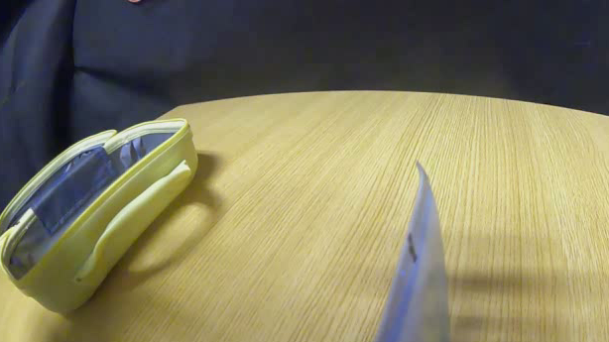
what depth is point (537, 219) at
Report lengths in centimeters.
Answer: 19.6 cm.
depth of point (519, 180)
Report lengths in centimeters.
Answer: 24.5 cm.
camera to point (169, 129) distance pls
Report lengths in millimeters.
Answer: 410 mm.
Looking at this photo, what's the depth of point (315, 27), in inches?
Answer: 19.9 in.
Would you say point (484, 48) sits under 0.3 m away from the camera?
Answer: No.
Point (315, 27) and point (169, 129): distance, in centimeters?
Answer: 29.8 cm.
